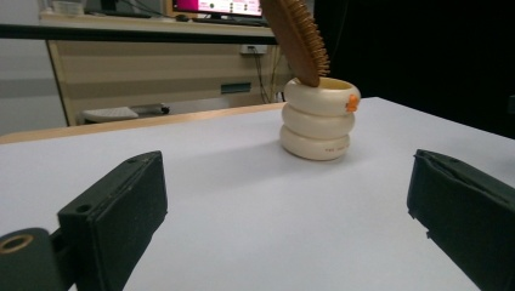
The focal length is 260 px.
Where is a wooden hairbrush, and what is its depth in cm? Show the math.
Pixel: (288, 16)
Edges: (281, 47), (316, 29)
Size in the image = sqrt((316 - 281)^2 + (47 - 29)^2) = 39 px
True size: about 4.5 cm
Depth = focal length * true size / size in the image = 260 * 4.5 / 39 = 30.0 cm
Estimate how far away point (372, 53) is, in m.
1.538
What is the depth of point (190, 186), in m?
0.290
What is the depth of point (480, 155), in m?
0.427
